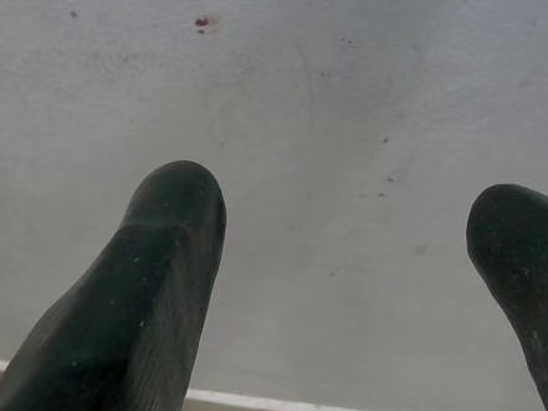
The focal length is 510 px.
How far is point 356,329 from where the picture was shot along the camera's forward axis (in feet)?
1.90

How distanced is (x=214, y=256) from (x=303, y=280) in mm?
440

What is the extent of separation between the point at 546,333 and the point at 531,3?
0.29m

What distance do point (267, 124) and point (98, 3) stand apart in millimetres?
148

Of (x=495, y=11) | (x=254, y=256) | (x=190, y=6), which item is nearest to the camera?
(x=495, y=11)

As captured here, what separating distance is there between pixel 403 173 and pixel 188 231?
13.89 inches

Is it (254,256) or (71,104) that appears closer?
(71,104)

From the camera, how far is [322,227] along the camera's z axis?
18.62 inches

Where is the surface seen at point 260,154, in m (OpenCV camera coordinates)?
(-0.011, -0.043, 0.426)

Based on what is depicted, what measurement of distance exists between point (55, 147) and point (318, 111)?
24.4cm

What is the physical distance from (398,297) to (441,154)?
0.621ft

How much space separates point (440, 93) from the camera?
352mm

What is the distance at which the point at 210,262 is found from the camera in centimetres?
9.5

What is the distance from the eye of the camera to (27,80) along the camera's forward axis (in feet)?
1.38

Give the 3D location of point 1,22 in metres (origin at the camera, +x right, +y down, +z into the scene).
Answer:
(-0.201, -0.136, 0.388)

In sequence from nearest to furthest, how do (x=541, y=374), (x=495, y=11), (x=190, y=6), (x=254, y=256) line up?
(x=541, y=374) → (x=495, y=11) → (x=190, y=6) → (x=254, y=256)

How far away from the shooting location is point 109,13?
0.36 metres

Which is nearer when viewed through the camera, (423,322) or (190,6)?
(190,6)

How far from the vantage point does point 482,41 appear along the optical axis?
0.32m

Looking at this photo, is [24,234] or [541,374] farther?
[24,234]

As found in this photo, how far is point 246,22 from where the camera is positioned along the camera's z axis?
0.35 m

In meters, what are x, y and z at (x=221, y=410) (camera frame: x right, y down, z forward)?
(-0.076, 0.305, 0.782)

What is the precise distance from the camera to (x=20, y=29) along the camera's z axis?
1.277 ft
